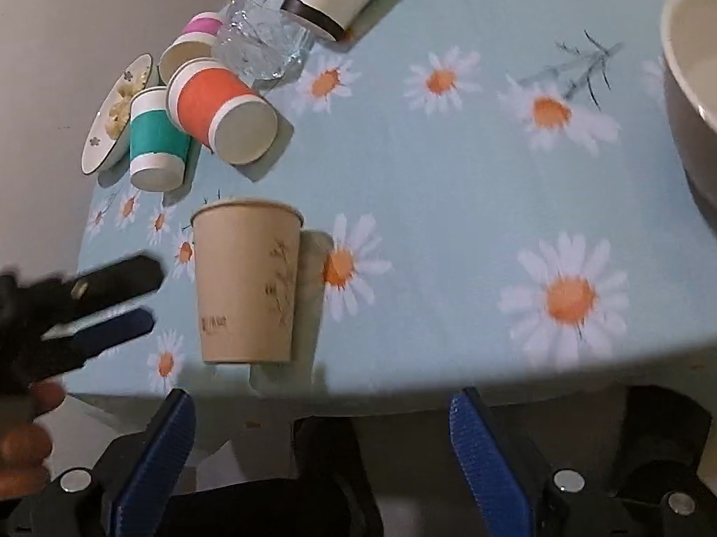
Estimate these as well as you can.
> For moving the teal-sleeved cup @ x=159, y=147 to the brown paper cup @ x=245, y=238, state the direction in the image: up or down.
Down
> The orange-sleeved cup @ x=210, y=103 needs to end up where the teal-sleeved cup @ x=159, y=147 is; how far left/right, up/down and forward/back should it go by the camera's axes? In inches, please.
Left by 2.7 inches; down by 0.2 inches; forward by 3.0 inches
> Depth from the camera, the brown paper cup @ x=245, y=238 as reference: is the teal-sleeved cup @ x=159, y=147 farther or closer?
Farther
